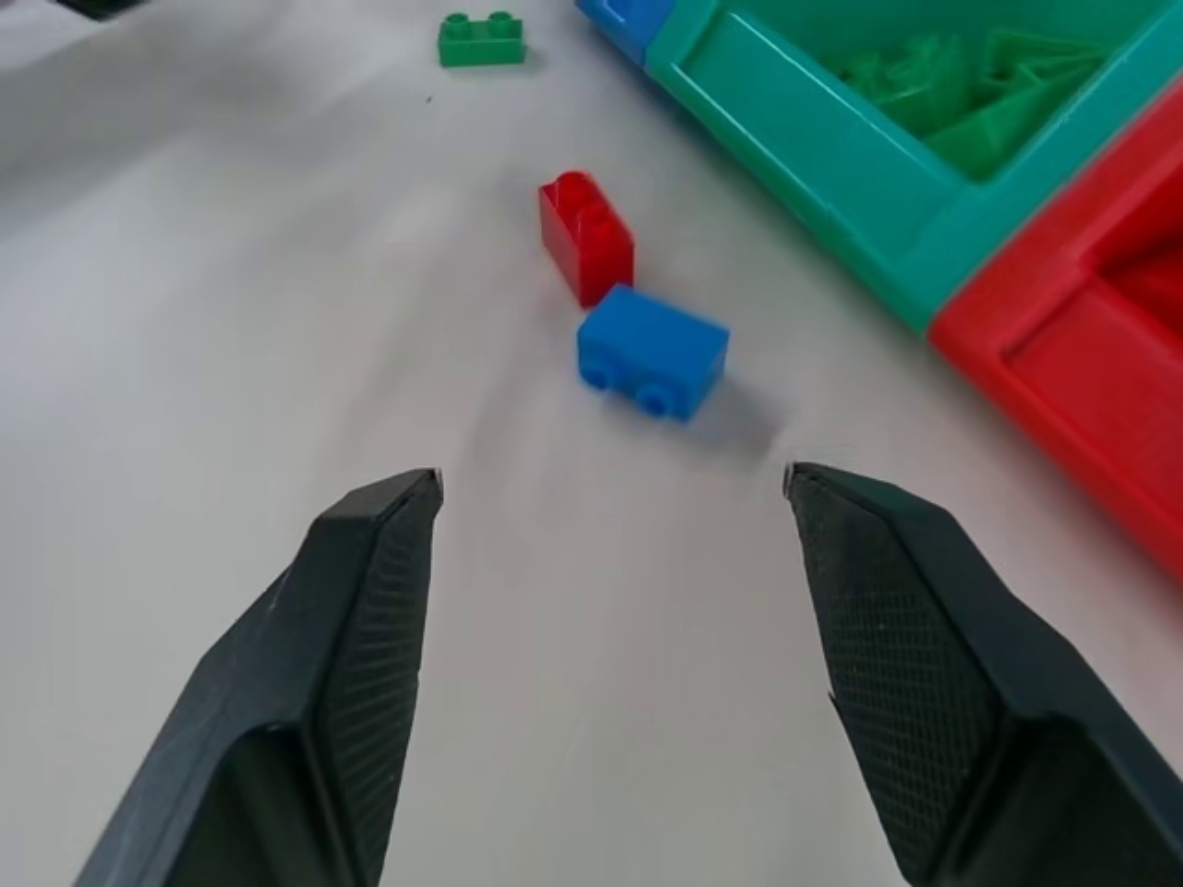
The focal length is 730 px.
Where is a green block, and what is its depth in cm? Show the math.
Position in the image: (481, 39)
Endpoints: (438, 41), (523, 37)
Apparent size = sqrt((523 - 438)^2 + (41 - 37)^2) = 85 px
Actual size: about 3.1 cm
Distance from the camera = focal length * actual size / apparent size = 730 * 3.1 / 85 = 26.6 cm
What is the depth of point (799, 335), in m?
0.192
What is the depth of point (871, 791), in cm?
7.7
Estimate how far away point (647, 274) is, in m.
0.206
